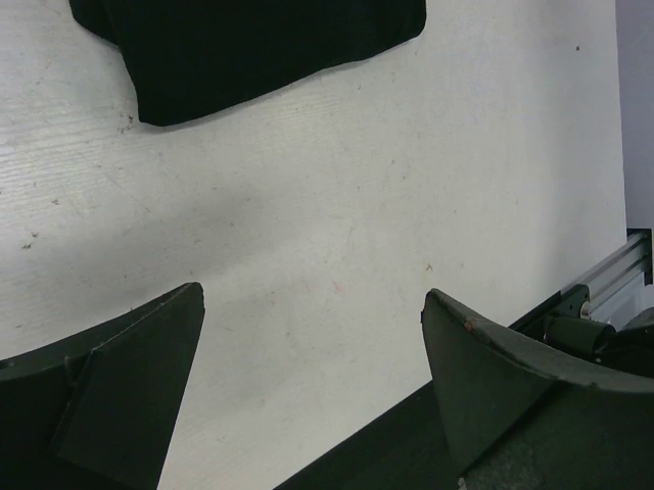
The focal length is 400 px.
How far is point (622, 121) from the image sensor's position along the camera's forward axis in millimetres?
600

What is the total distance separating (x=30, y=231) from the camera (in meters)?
0.201

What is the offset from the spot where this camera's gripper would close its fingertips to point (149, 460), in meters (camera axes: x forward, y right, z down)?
(-0.044, -0.041, 0.039)

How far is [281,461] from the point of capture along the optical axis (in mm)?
293

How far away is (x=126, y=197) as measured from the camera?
0.735 feet

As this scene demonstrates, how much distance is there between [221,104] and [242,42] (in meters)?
0.038

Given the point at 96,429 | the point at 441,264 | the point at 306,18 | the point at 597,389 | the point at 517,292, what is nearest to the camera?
the point at 597,389

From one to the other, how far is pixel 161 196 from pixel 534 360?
214mm

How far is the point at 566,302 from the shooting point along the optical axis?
494 millimetres

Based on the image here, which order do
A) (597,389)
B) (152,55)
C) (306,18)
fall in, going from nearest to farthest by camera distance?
(597,389), (152,55), (306,18)

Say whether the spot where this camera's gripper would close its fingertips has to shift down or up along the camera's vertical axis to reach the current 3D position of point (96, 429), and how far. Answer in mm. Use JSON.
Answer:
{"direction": "down", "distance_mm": 20}

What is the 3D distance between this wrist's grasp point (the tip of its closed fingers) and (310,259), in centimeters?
14.5

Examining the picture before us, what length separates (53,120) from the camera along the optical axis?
0.203m

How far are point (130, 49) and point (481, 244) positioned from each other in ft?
1.118

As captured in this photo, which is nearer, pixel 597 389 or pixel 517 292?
pixel 597 389

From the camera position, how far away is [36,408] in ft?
0.212

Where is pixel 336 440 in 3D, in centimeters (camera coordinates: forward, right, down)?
(32.0, 0.9, 15.3)

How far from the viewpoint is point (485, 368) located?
89 millimetres

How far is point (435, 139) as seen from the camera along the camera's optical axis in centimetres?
35.6

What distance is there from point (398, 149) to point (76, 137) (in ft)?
0.751

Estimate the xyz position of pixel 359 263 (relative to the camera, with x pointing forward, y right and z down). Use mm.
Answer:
(319, 27, 11)

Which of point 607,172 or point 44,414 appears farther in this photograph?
point 607,172

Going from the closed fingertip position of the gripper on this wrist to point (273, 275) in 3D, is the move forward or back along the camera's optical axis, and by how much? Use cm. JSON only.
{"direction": "forward", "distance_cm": 12.9}

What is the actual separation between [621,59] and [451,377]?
2.251 ft

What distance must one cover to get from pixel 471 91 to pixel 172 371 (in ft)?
1.208

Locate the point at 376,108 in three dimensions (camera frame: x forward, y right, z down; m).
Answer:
(0.317, 0.041, -0.111)
